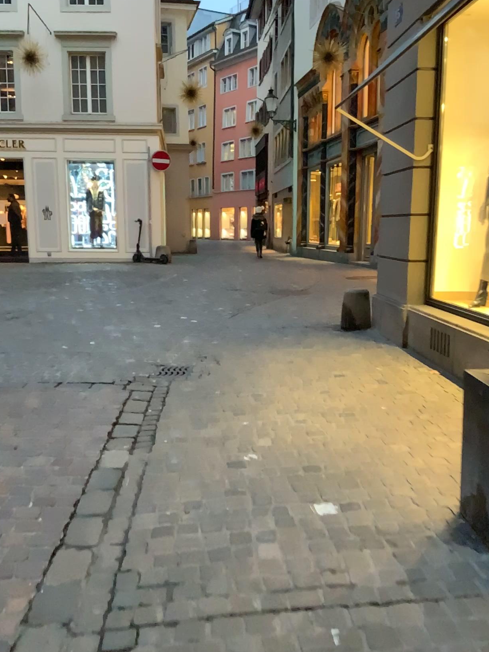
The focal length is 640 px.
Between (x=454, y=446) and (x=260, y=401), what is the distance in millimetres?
1305

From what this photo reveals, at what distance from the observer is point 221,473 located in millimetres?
3049

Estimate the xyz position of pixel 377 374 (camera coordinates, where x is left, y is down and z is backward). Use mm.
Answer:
(-984, 359, -4738)

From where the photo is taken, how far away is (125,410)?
4.03 metres

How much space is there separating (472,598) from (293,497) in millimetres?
910

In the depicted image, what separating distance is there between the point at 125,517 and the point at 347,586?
0.98 meters

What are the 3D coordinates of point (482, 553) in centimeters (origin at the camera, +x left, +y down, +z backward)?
(-84, 81, -228)

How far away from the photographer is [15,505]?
8.88ft

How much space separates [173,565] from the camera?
89.3 inches

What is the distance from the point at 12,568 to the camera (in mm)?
2251

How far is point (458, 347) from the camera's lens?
189 inches

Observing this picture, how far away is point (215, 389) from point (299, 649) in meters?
2.70

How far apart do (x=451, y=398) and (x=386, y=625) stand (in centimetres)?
247

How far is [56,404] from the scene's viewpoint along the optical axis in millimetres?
4128

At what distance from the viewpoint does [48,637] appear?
1.90m

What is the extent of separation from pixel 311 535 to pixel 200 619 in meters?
0.62

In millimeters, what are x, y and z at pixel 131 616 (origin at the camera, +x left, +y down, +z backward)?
(352, 907, -1995)

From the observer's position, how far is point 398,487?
2.82 m
